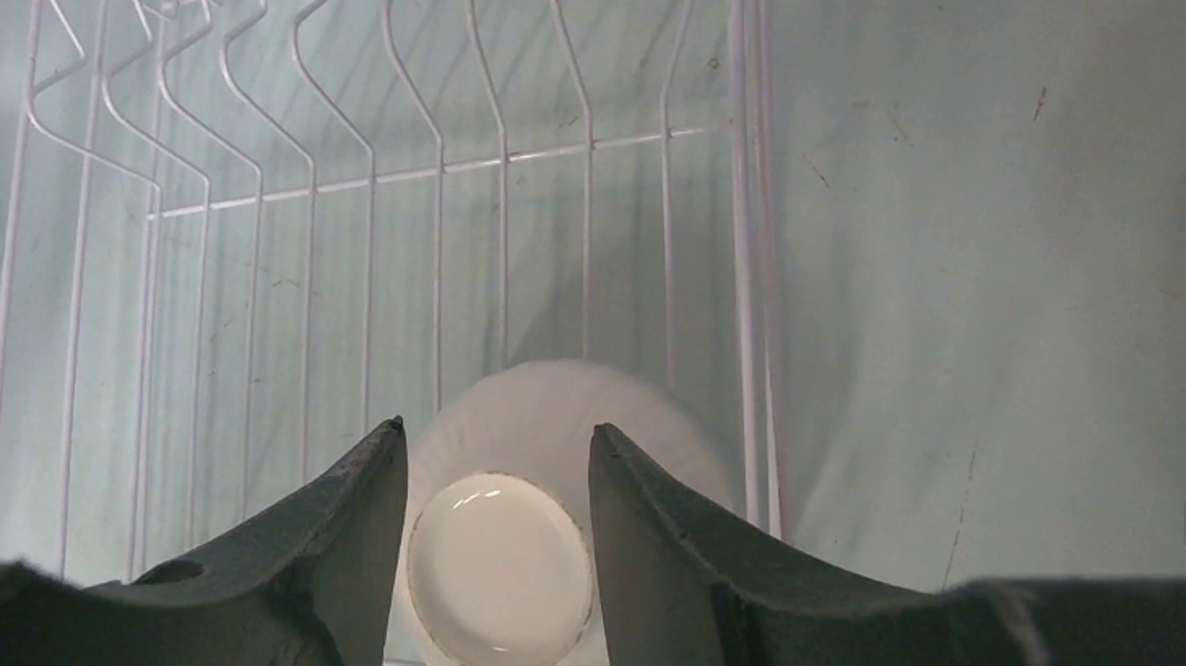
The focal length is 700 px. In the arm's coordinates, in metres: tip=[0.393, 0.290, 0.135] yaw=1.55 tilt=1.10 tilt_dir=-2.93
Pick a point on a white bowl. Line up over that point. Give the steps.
White bowl: at (494, 572)
Where the gripper would land: (549, 442)
Gap right in the picture ~ -0.016 m
Gap up in the picture ~ -0.033 m
Picture right, in the arm's axes = (cos(yaw), sin(yaw)) = (cos(1.55), sin(1.55)) = (0.021, 1.000)
Picture up, in the arm's axes = (-sin(yaw), cos(yaw)) = (-1.000, 0.021)
Move = gap right * picture right + gap up * picture up = -0.016 * (0.021, 1.000) + (-0.033) * (-1.000, 0.021) = (0.033, -0.017) m
Target = tip + move = (0.393, 0.290) + (0.033, -0.017) = (0.426, 0.273) m
Distance to move = sqrt(0.033**2 + (-0.017)**2) = 0.037 m
Lined up before moving (within 0.02 m)? 0.037 >= 0.02, so no
